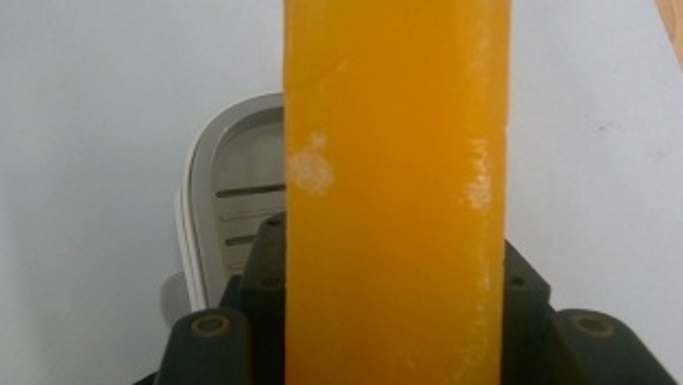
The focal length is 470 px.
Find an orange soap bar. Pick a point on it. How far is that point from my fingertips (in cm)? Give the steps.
Where the fingertips would meet: at (369, 258), depth: about 11.2 cm
Orange soap bar: at (394, 22), depth: about 6.6 cm
Forward = object depth - fingertip depth = 6.6 - 11.2 = -4.6 cm
Right of the fingertips: about 0.0 cm
Down from the fingertips: about -3.6 cm
Distance = sqrt(forward^2 + right^2 + down^2) = sqrt((-4.6)^2 + 0.0^2 + (-3.6)^2) = 5.8 cm
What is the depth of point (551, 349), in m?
0.073
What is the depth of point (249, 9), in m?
0.210
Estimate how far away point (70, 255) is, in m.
0.186
